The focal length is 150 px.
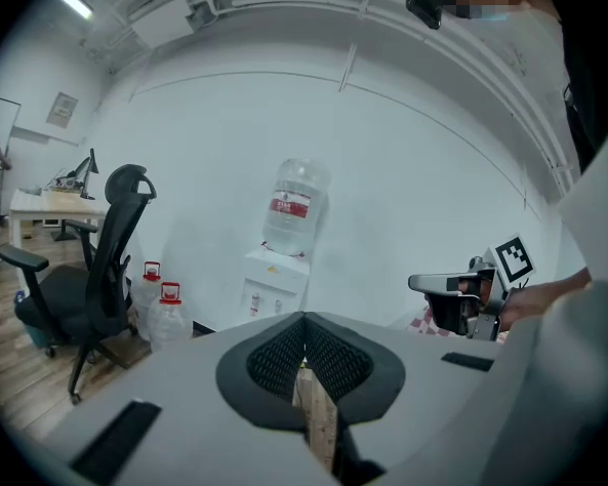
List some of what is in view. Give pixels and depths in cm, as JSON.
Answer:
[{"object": "dispenser", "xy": [273, 283], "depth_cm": 63.4}]

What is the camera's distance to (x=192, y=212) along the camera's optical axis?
0.892 meters

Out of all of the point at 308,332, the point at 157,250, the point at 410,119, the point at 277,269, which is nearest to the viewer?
the point at 308,332

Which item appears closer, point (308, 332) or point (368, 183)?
point (308, 332)

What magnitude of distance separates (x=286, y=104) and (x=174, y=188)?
979 mm

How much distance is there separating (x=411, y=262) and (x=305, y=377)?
1062 millimetres

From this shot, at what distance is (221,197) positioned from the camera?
880mm

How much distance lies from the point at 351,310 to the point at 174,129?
1.886 meters

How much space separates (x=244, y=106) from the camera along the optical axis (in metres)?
0.823

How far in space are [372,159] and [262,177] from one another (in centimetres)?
68.4

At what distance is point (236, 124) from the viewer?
83.7cm

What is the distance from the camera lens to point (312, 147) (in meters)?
0.846

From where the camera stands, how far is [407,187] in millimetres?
852

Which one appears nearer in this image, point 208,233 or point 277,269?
point 277,269

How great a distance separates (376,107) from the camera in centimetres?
80.6

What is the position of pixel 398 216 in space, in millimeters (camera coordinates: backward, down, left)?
(-870, -159, -585)

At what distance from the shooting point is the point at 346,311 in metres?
0.928

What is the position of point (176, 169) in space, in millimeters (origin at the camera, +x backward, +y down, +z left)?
(-870, -530, 926)
